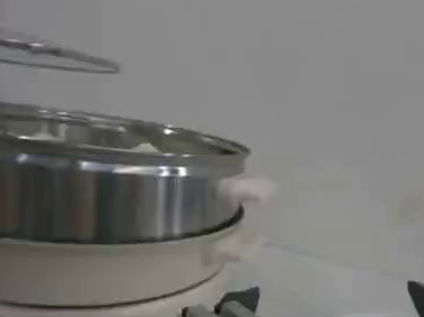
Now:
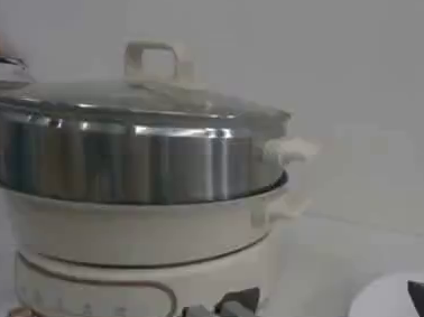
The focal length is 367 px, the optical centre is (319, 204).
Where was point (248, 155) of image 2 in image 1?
[202, 193]
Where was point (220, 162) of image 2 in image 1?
[171, 201]
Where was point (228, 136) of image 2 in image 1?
[183, 174]
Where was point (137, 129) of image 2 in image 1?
[82, 164]
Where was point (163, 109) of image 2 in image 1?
[113, 144]
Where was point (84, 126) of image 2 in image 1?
[21, 158]
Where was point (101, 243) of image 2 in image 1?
[31, 281]
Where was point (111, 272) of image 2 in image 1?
[40, 313]
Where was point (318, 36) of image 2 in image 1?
[286, 70]
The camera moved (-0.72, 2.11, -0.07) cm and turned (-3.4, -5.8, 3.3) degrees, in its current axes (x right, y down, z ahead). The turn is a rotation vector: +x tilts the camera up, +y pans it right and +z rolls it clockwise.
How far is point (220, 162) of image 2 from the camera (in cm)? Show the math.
Same point in image 1: (171, 201)
Lens distortion: small
Without the rotation = (171, 201) rotated by (3.4, 5.8, -3.3) degrees = (212, 187)
Disparity in y = 187 - 162 = 25 px
Pixels from centre = 187 - 204 = -17 px
Depth = (focal length * move down - pixels from centre * move ahead) / disparity = (367 * 2.11 - (-17) * (-0.07)) / 25 = (774.37 - 1.19) / 25 = 773.18 / 25 = 30.9 cm
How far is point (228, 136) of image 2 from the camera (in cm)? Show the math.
Same point in image 1: (183, 174)
Lens distortion: small
Without the rotation = (183, 174) rotated by (3.4, 5.8, -3.3) degrees = (221, 160)
Disparity in y = 160 - 136 = 24 px
Pixels from centre = 160 - 204 = -44 px
Depth = (focal length * move down - pixels from centre * move ahead) / disparity = (367 * 2.11 - (-44) * (-0.07)) / 24 = (774.37 - 3.08) / 24 = 771.29 / 24 = 32.1 cm
